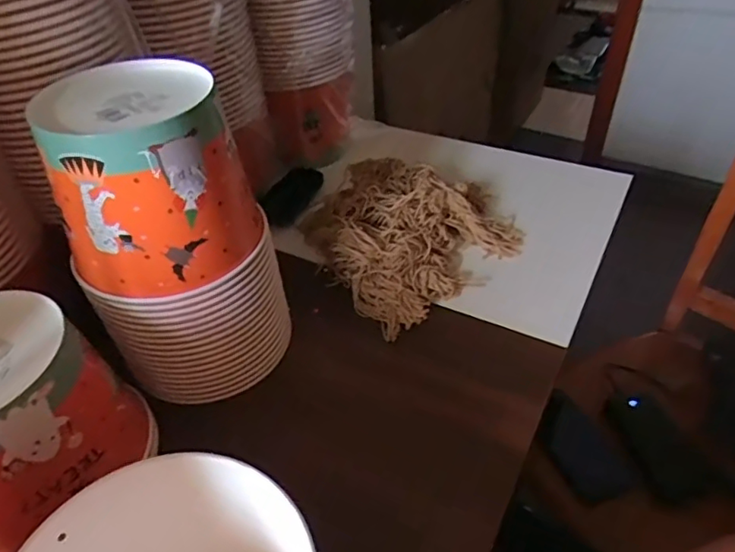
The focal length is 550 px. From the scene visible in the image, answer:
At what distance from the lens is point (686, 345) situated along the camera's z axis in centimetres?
95.2

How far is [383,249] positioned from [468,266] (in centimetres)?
11.7

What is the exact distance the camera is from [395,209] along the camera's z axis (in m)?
0.639

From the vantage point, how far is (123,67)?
0.440m

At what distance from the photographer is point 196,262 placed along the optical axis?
42.7cm

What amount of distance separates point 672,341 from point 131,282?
35.20 inches

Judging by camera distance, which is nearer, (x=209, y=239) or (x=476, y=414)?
(x=209, y=239)

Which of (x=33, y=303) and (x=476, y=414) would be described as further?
(x=476, y=414)

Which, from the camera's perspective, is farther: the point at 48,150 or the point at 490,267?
the point at 490,267

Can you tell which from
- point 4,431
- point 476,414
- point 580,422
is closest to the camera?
point 4,431

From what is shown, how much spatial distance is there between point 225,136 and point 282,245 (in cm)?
28.4

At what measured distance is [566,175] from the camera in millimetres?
858

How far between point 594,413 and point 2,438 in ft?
2.342

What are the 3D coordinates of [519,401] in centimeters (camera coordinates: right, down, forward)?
(13.7, 11.3, 49.6)

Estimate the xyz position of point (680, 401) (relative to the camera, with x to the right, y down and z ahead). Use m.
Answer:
(0.491, 0.197, 0.863)

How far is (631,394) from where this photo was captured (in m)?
0.835

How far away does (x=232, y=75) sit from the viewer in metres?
0.613

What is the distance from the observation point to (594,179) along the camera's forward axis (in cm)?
84.7

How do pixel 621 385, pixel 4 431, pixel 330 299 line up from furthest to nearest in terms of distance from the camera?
1. pixel 621 385
2. pixel 330 299
3. pixel 4 431

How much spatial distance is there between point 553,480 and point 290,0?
689 millimetres

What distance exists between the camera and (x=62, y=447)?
38.6cm

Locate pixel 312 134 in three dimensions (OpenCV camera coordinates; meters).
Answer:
(-0.078, -0.202, 0.782)

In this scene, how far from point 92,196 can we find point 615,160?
254.5 centimetres
